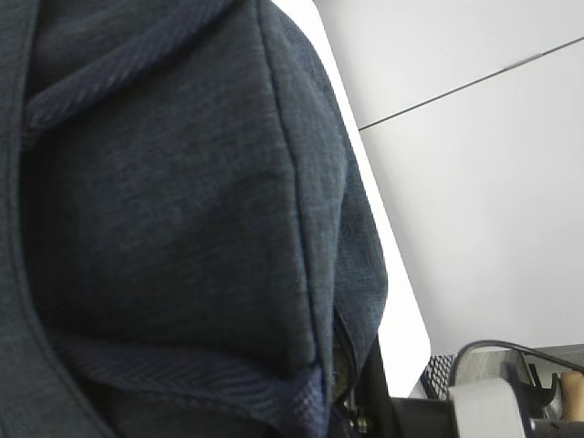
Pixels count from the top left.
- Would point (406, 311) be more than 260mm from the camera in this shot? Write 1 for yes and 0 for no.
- 1
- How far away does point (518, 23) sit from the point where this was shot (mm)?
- Measured from the camera, point (518, 23) is 603mm away.
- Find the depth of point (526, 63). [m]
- The range from the camera to point (526, 63) is 0.609m.
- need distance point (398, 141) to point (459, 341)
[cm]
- As the crow flies, point (398, 141) to point (459, 341) is 33.8cm.
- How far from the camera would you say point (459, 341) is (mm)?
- The depth of point (459, 341) is 732mm.
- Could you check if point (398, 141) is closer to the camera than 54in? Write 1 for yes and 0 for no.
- 1
